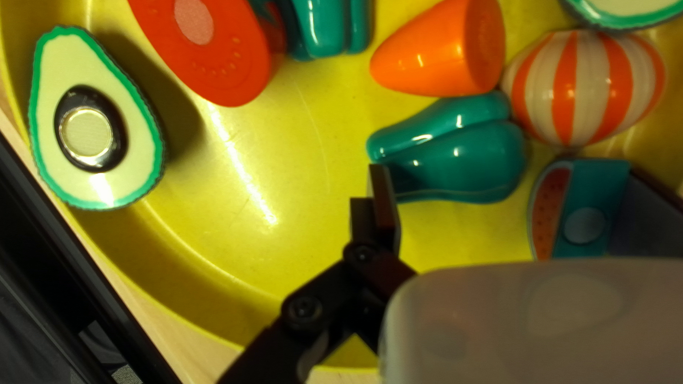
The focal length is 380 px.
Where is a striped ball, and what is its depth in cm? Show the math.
Position in the image: (582, 84)
Opposite edges: (563, 31), (609, 136)
Apparent size = √((609 − 563)² + (136 − 31)²) = 115 px
Actual size ≈ 4.0 cm
Depth = focal length × actual size / apparent size = 380 × 4.0 / 115 = 13.2 cm
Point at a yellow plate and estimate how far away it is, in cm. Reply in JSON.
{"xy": [236, 231], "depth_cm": 17.8}
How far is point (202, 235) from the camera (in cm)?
17.9
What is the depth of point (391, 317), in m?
0.073
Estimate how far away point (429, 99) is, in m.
0.151
